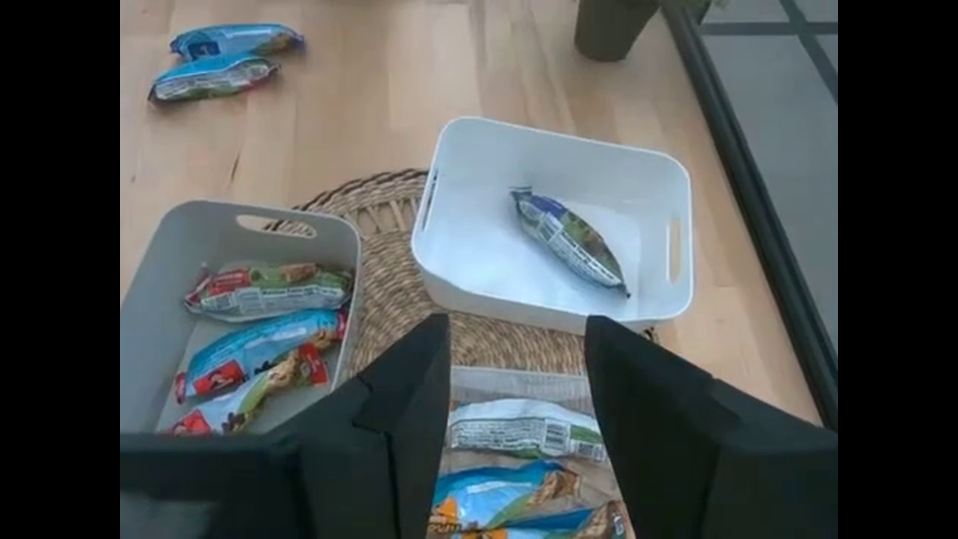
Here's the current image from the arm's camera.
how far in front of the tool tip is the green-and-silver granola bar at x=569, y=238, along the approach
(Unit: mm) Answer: 299 millimeters ahead.
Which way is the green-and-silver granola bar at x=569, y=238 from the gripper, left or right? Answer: Right, I think.
